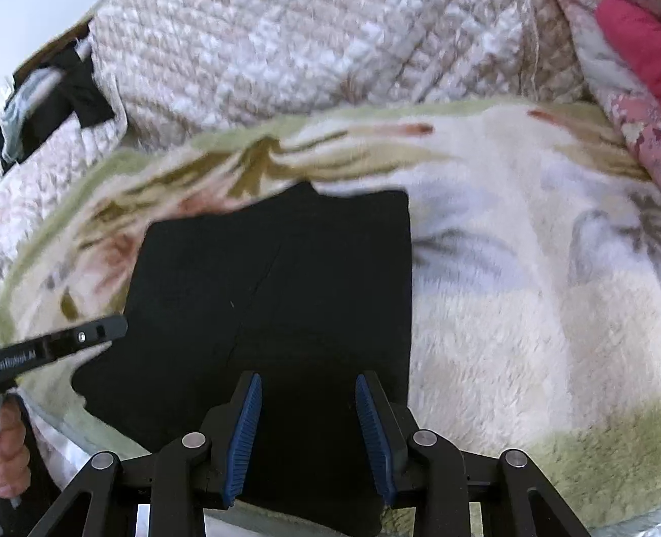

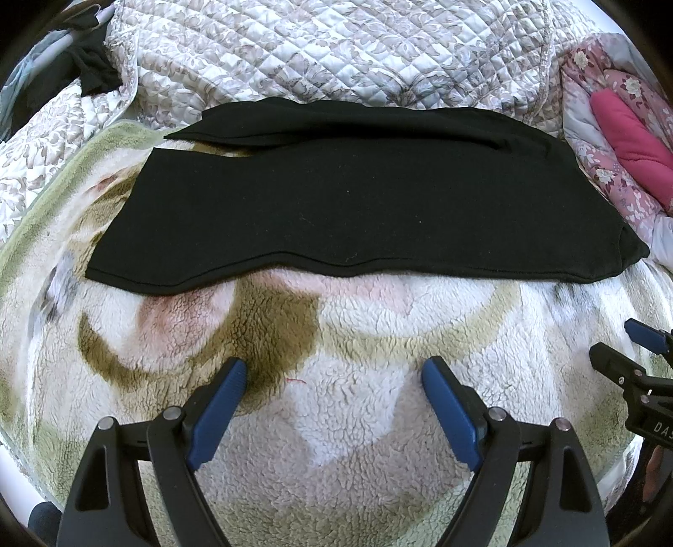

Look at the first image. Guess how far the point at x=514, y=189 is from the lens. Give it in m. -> 0.218 meters
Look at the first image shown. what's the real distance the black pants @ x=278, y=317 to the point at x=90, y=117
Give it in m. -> 0.681 meters
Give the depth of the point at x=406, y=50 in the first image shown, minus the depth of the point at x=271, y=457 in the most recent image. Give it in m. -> 0.273 meters
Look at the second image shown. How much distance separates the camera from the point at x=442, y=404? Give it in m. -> 0.085 meters
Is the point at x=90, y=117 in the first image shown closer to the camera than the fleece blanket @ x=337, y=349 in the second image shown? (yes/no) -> no
